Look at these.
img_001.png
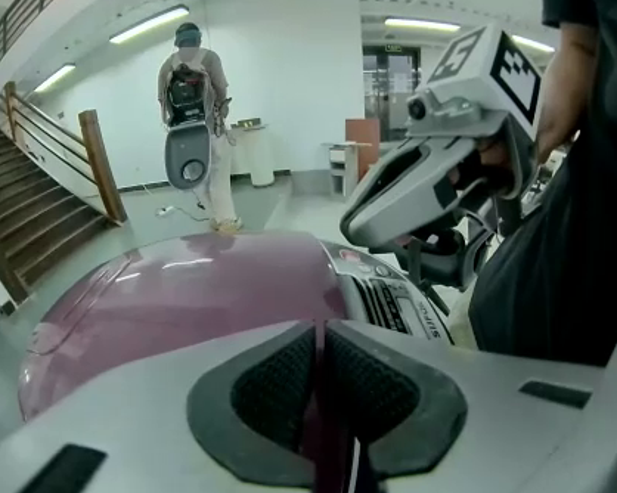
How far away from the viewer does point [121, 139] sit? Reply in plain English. Seen from the camera, point [121, 139] lies at a depth of 2.74 m.
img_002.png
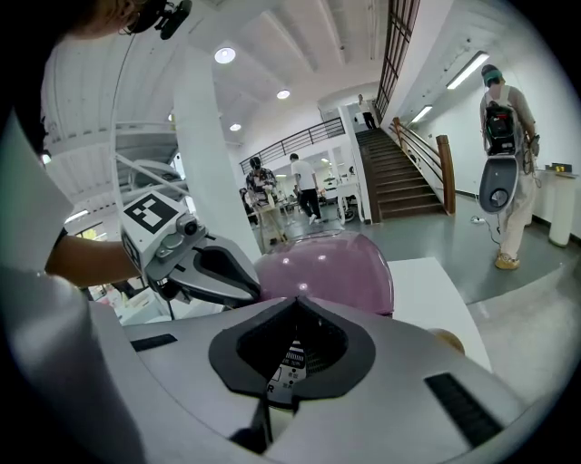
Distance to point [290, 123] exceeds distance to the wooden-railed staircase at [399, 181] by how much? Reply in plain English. Subtracting the depth of the wooden-railed staircase at [399, 181] from that of point [290, 123] gives 3.35 m.
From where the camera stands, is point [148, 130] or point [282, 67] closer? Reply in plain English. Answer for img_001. The nearer to the camera, of point [148, 130] and point [282, 67], is point [282, 67].
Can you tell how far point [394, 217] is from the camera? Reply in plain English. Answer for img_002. Point [394, 217] is at a depth of 2.14 m.
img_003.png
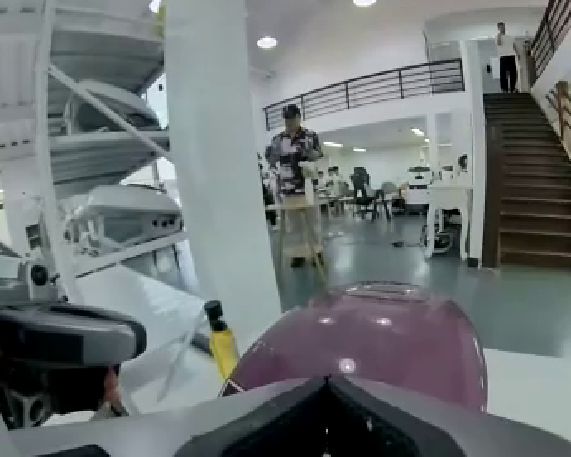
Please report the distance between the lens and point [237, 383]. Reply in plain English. From the look of it, point [237, 383] is 0.22 m from the camera.
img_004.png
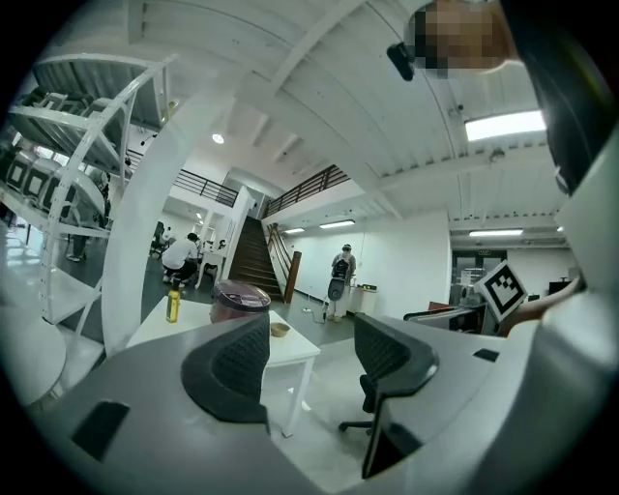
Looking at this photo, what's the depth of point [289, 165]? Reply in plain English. Measured from the camera, point [289, 165] is 7.43 m away.
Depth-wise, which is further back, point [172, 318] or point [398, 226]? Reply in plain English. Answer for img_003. Of the pair point [172, 318] and point [398, 226], the one farther out is point [398, 226].
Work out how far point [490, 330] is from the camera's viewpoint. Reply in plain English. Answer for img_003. The z-distance from the camera to point [490, 330] is 1.09 m.
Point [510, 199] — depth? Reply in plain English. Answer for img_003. Seen from the camera, point [510, 199] lies at a depth of 2.18 m.
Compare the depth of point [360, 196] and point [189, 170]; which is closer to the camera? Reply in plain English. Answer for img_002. Looking at point [360, 196] and point [189, 170], what sits nearer the lens is point [189, 170].
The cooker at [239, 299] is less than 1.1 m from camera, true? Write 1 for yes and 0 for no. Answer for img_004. 1
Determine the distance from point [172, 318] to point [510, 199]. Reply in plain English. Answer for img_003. Point [172, 318] and point [510, 199] sit about 3.38 m from each other.
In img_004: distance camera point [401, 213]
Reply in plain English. The camera is separated from point [401, 213] by 2.85 m.
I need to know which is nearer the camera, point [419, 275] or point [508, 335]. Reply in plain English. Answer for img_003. Comparing how far point [419, 275] and point [508, 335] are from the camera, the nearer is point [508, 335].
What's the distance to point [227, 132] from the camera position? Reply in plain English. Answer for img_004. Point [227, 132] lies at roughly 5.50 m from the camera.
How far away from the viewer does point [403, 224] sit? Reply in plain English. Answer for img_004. The distance between the lens and point [403, 224] is 2.94 m.
